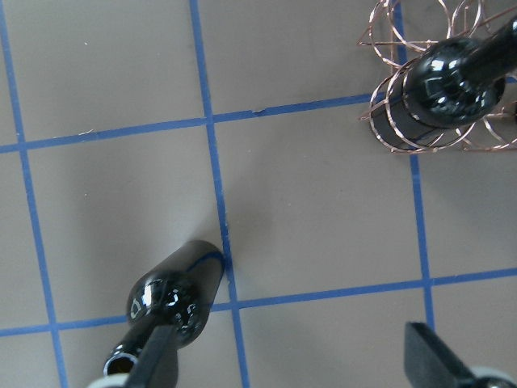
> Compute the lateral displacement of the bottle at column 453, row 85 from the center of the fingertips.
Right 13.2 centimeters.
> How far forward until the jaws are level with the bottle at column 453, row 85?
Roughly 13.1 centimeters.
> How far vertically does the bottle at column 453, row 85 sit from the gripper's forward line, in the gripper's own frame?
Up 12.9 centimeters.
